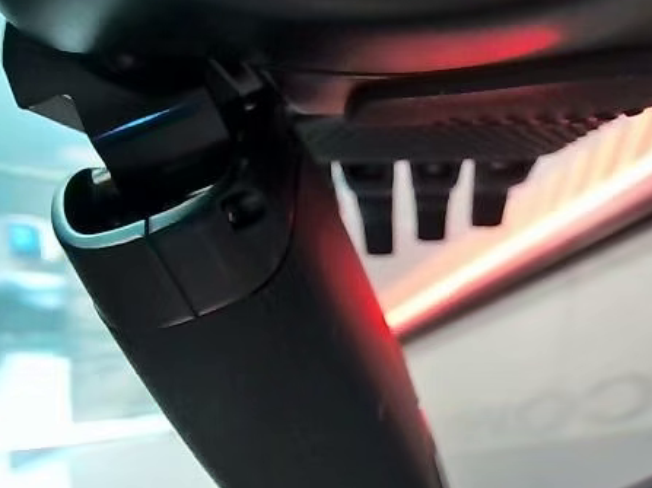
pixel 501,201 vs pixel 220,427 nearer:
pixel 220,427
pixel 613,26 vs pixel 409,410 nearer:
pixel 613,26
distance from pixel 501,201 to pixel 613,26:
8.6 cm
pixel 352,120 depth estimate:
6.6 cm
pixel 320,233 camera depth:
6.4 cm
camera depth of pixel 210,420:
6.7 cm
